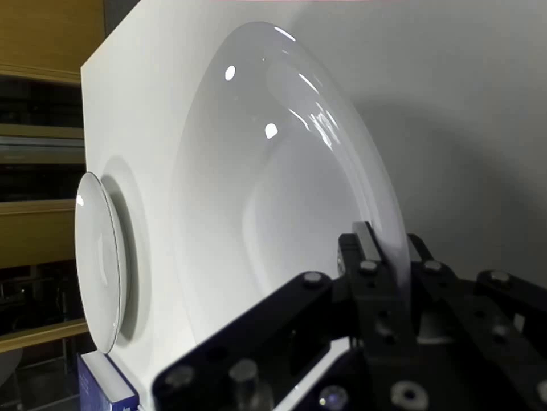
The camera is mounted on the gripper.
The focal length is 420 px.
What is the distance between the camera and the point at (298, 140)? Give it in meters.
I'd say 0.231 m.
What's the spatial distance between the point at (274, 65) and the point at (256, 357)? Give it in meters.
~0.161 m
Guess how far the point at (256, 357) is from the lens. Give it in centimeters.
About 9.2 cm.
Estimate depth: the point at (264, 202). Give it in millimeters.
It's roughly 261 mm from the lens.
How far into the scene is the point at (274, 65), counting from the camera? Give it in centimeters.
Around 21.4 cm.
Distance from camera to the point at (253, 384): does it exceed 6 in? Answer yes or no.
no
